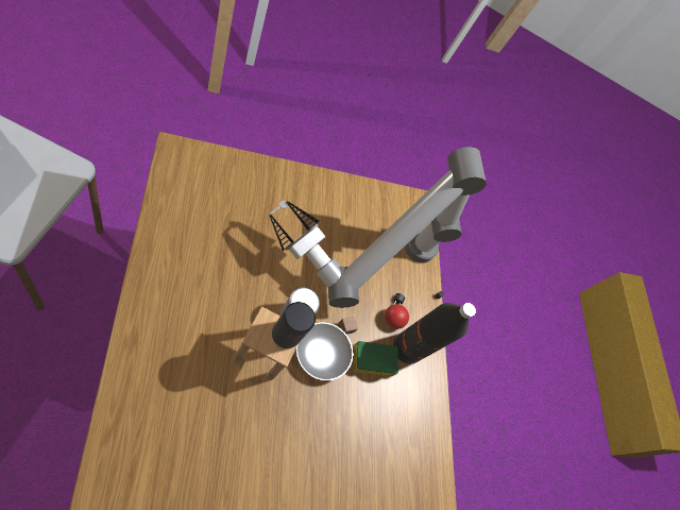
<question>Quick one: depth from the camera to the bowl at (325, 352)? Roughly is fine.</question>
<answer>Approximately 1.3 meters.</answer>
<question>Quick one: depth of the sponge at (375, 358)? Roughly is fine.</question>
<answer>Approximately 1.3 meters.</answer>
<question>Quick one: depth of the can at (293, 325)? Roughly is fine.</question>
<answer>Approximately 1.0 meters.</answer>
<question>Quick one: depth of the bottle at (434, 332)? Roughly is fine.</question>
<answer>Approximately 1.2 meters.</answer>
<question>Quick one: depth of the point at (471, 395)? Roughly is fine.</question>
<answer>Approximately 2.4 meters.</answer>
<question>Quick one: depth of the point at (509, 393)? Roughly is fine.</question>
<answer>Approximately 2.4 meters.</answer>
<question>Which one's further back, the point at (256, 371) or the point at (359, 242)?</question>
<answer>The point at (359, 242).</answer>
